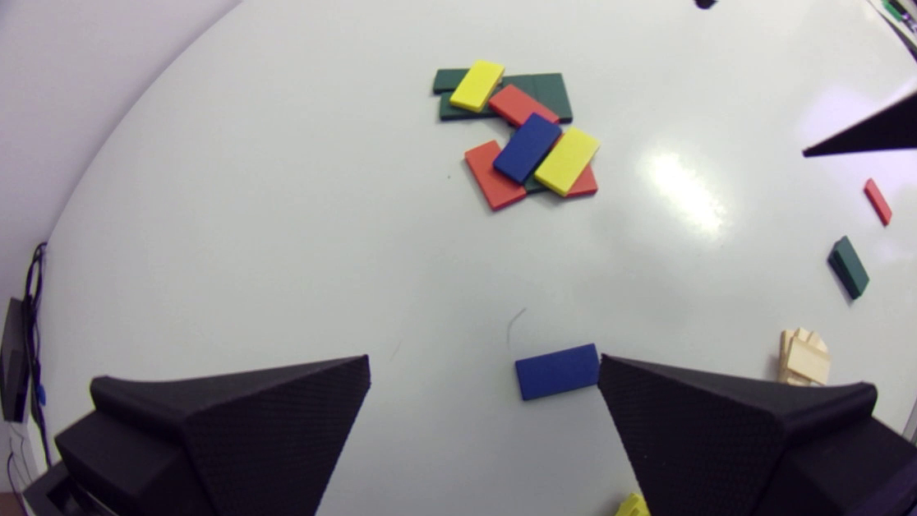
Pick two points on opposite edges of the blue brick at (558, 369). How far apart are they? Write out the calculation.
Real span ~ 2.1 cm
Opposite edges: (554, 352), (563, 392)
Span in pixels = sqrt((563 - 554)**2 + (392 - 352)**2) = 41 px
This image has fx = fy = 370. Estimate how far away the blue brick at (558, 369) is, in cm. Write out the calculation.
Depth = focal length * real span / span in pixels = 370 * 2.1 / 41 = 19.0 cm
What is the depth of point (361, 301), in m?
0.20
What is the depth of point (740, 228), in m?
0.19
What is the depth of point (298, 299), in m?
0.21
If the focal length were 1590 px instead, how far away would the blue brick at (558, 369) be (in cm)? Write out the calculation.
Depth = focal length * real span / span in pixels = 1590 * 2.1 / 41 = 81.4 cm
